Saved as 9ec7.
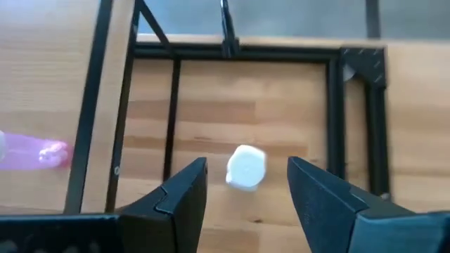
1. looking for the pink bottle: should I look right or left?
left
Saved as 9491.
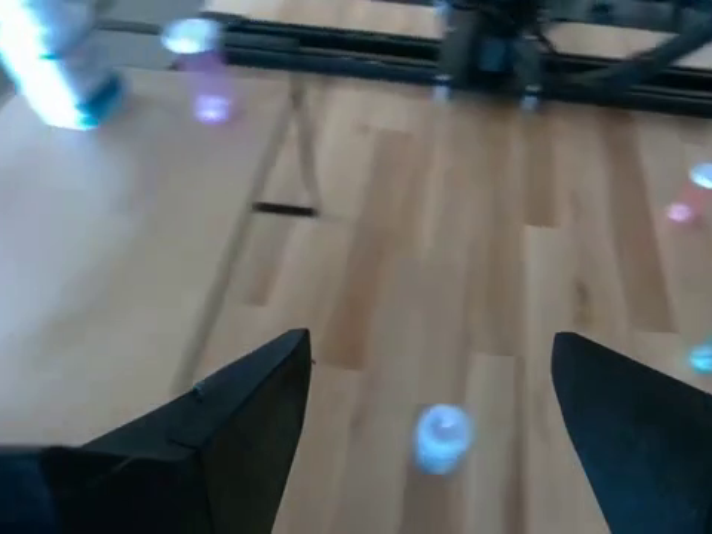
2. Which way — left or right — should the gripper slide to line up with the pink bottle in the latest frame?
right
